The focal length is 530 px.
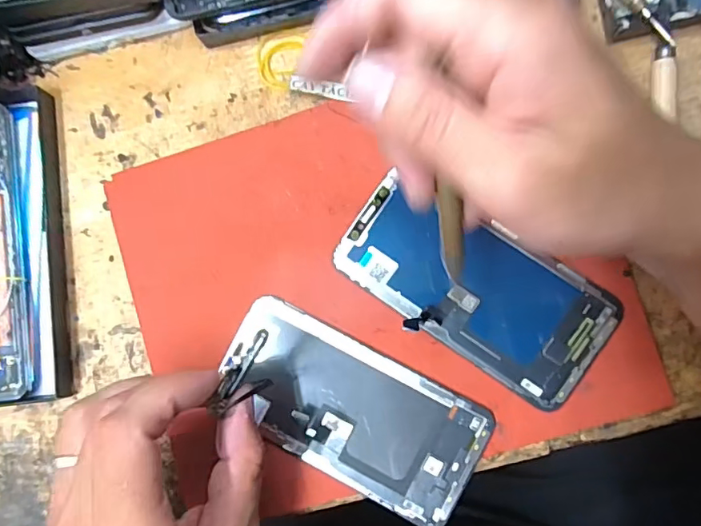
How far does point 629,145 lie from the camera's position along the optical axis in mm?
158

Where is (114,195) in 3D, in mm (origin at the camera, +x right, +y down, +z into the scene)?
(-131, -37, 302)

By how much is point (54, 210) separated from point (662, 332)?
1.103 feet

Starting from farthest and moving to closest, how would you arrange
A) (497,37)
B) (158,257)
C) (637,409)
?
(158,257) → (637,409) → (497,37)

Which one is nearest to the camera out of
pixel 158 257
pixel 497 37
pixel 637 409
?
pixel 497 37

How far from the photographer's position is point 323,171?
29.1 centimetres

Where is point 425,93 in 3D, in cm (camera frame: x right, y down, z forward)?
(2.3, -5.2, 16.8)

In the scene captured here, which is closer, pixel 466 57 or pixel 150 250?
pixel 466 57

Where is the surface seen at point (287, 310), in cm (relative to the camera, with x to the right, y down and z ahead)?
(-3.3, 2.6, 28.3)

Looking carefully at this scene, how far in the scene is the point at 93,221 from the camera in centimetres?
30.9

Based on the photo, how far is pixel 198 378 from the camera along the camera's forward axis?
0.214 meters

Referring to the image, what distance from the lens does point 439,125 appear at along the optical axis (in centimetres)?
16.7

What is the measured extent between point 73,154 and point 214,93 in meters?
0.088

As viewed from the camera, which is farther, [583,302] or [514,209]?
[583,302]

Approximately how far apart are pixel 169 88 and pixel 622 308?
273mm

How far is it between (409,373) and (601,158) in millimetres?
152

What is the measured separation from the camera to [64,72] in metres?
0.318

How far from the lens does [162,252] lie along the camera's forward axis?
0.963 feet

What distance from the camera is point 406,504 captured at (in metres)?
0.263

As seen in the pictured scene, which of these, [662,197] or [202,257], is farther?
[202,257]

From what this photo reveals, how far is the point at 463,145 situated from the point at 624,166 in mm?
48

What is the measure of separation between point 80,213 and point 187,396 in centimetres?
16.0

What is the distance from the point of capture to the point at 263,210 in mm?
293
